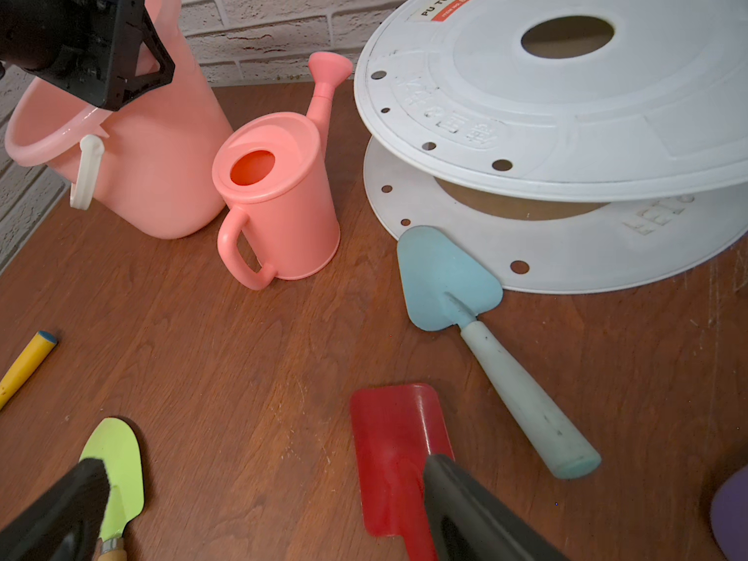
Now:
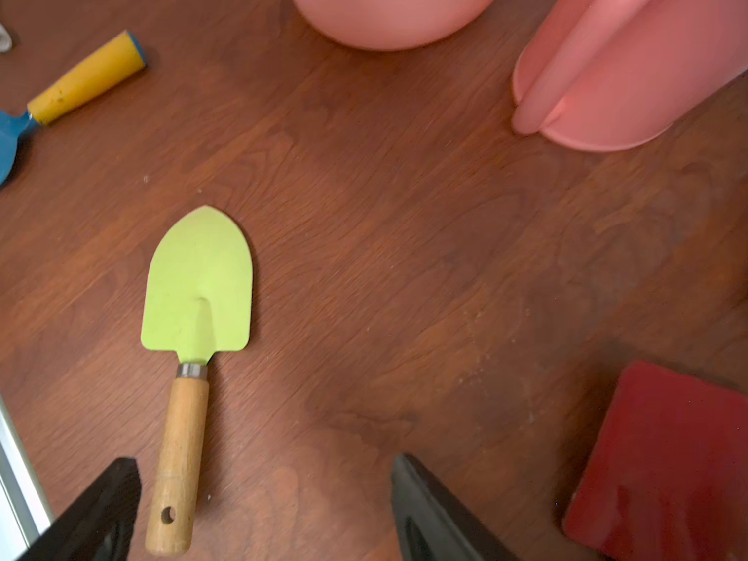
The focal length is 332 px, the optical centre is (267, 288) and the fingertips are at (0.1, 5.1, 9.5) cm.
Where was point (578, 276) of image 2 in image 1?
[325, 352]
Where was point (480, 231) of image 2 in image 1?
[266, 352]
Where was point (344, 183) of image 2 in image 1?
[185, 360]
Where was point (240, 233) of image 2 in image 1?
[129, 427]
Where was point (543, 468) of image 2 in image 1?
[347, 492]
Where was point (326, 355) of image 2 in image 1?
[199, 485]
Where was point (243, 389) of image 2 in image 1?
[153, 541]
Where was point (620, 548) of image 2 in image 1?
[395, 524]
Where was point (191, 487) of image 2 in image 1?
out of view
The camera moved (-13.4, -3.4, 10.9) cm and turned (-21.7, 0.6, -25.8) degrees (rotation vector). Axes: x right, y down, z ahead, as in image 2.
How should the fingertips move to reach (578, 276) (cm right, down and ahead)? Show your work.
Same point in image 1: (325, 352)
Lens distortion: small
Without the rotation = (325, 352) rotated by (21.7, -0.6, 25.8) degrees = (315, 247)
Parallax in x = 315 - 578 = -263 px
Pixels from centre = 315 - 267 = 48 px
Depth = (focal length * move right - pixels from centre * move ahead) / parallax = (332 * (-13.4) - 48 * 10.9) / (-263) = (-4448.8 - 523.2) / (-263) = -4972 / (-263) = 18.9 cm
Right of the camera = (x - centre x) * depth / focal length = (578 - 267) * 18.9 / 332 = 17.7 cm
Down from the camera = (y - centre y) * depth / focal length = (276 - 288) * 18.9 / 332 = -0.7 cm
Offset = (right, down, depth) - fingertips = (17.7, -0.7, 18.9) - (0.1, 5.1, 9.5) = (17.6, -5.8, 9.4) cm
Between the fingers? no
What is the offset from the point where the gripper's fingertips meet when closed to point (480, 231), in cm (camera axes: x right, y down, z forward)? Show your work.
Same point in image 1: (266, 352)
Lens distortion: small
Without the rotation = (266, 352) rotated by (21.7, -0.6, 25.8) degrees = (263, 221)
Parallax in x = 263 - 480 = -217 px
Pixels from centre = 263 - 267 = -4 px
Depth = (focal length * move right - pixels from centre * move ahead) / parallax = (332 * (-13.4) - (-4) * 10.9) / (-217) = (-4448.8 - (-43.6)) / (-217) = -4405.2 / (-217) = 20.3 cm
Right of the camera ~ 13.1 cm
Down from the camera ~ -3.2 cm
Offset = (right, down, depth) - fingertips = (13.1, -3.2, 20.3) - (0.1, 5.1, 9.5) = (13.0, -8.3, 10.8) cm
Between the fingers? no
